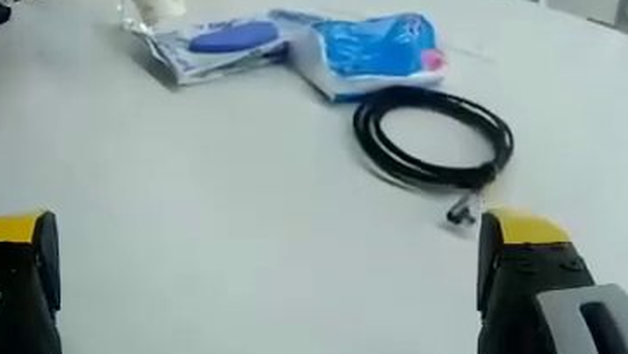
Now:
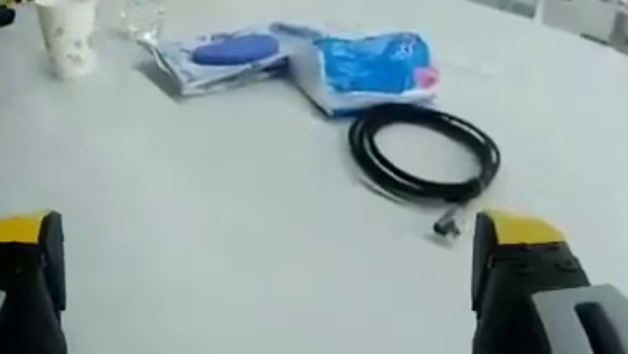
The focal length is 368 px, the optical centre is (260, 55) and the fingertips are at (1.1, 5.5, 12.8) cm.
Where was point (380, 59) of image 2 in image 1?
[384, 41]
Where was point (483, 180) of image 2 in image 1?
[497, 164]
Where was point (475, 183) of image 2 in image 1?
[489, 168]
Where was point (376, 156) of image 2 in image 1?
[383, 141]
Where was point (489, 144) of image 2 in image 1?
[502, 127]
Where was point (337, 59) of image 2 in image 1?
[338, 42]
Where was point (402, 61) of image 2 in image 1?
[408, 43]
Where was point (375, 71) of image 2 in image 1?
[379, 54]
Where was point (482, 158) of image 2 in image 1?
[496, 141]
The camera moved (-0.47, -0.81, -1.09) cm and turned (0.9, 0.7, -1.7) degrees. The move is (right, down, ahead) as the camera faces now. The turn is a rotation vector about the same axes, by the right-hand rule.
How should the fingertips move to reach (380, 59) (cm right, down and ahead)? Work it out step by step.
Same point in image 1: (384, 41)
Lens distortion: small
Without the rotation = (384, 41) rotated by (-0.9, -0.7, 1.7) degrees = (379, 50)
Parallax in y = 50 - 59 = -9 px, too small to triangulate
Depth ≈ 35.2 cm
Right of the camera ≈ 11.9 cm
Down from the camera ≈ 0.4 cm
Offset = (right, down, depth) - fingertips = (11.9, 0.4, 35.2) - (1.1, 5.5, 12.8) = (10.8, -5.1, 22.4) cm
Would the fingertips close on that exact spot? no
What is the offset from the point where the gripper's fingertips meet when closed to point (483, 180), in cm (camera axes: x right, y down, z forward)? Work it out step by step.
Same point in image 1: (497, 164)
Lens distortion: too large to triangulate
Depth ≈ 23.5 cm
Right of the camera ≈ 17.4 cm
Down from the camera ≈ 9.7 cm
Offset = (right, down, depth) - fingertips = (17.4, 9.7, 23.5) - (1.1, 5.5, 12.8) = (16.3, 4.2, 10.7) cm
Would the fingertips close on that exact spot? no
